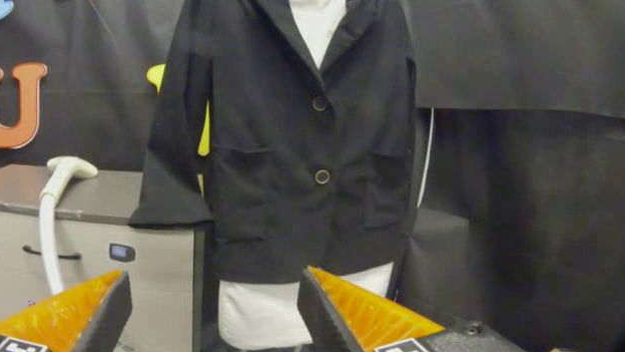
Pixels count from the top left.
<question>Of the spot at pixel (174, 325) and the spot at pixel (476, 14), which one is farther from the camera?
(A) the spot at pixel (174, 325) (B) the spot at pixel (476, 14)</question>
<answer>(B)</answer>
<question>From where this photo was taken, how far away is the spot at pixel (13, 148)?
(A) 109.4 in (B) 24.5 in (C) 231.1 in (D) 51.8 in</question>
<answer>(B)</answer>
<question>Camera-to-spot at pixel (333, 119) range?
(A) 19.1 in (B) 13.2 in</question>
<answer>(A)</answer>
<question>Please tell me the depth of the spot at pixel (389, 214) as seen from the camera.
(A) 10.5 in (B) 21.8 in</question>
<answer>(B)</answer>
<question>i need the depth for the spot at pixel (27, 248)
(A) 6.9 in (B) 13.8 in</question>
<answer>(B)</answer>
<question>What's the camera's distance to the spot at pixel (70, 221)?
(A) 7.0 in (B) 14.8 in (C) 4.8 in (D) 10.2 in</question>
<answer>(B)</answer>
